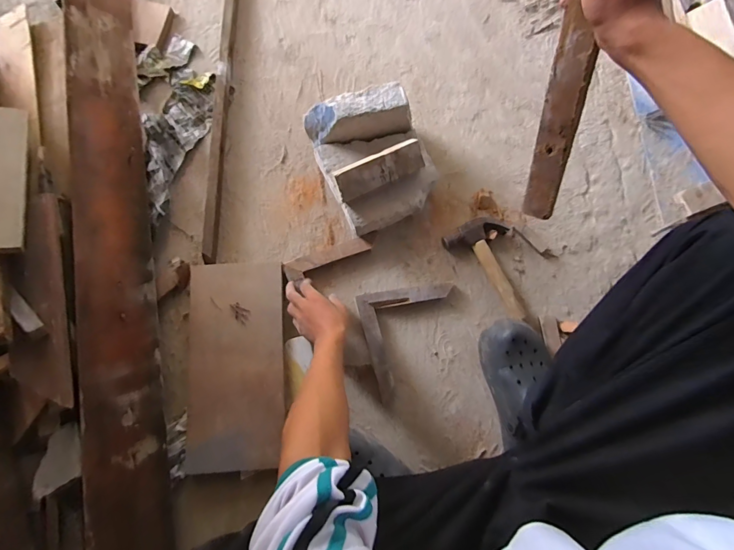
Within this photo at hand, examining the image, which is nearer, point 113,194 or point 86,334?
point 86,334

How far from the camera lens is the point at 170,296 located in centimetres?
71.8

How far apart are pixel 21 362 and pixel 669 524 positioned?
81.2 centimetres

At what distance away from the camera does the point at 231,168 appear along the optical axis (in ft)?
2.58

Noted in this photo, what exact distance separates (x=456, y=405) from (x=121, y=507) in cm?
56.8

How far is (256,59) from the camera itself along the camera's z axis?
83.8 centimetres

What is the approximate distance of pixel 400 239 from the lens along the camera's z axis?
758 millimetres

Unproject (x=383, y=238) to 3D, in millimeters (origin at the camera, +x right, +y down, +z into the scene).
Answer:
(35, -76, 758)

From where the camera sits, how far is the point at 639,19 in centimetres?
31.3

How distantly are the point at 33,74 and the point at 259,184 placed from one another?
1.786 ft

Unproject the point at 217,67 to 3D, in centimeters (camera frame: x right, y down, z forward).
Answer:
(-33.3, -46.2, 81.5)

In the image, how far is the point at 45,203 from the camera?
25.38 inches

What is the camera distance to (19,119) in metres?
0.74

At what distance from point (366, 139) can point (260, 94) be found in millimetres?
295

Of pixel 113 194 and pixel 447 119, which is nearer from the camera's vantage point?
pixel 113 194

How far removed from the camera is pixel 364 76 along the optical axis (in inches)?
32.84

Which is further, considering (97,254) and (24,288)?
(97,254)

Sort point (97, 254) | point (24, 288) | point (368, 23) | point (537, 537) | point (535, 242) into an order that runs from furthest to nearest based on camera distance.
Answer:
1. point (368, 23)
2. point (535, 242)
3. point (97, 254)
4. point (24, 288)
5. point (537, 537)

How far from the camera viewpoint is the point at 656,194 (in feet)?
2.48

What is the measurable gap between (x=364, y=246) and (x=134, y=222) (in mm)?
448

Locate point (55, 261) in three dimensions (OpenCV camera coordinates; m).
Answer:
(-0.534, -0.023, 0.628)

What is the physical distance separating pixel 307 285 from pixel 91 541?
0.49 meters

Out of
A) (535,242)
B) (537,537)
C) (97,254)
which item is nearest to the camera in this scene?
(537,537)
